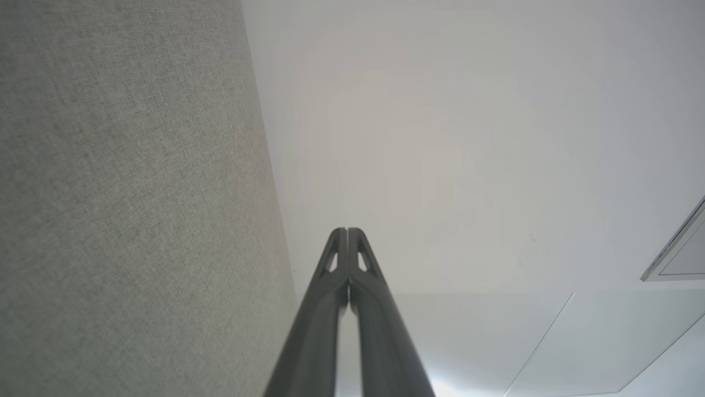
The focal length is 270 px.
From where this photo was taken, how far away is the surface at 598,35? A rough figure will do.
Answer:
40 cm
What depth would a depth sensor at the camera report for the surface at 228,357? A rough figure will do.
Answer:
27 cm
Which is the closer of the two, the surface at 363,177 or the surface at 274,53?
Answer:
The surface at 274,53
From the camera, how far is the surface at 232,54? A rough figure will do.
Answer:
29 cm
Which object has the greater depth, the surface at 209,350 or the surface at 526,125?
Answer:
The surface at 526,125
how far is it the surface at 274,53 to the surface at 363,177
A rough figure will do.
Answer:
27 cm
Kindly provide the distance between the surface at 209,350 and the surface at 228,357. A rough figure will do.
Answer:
4 cm
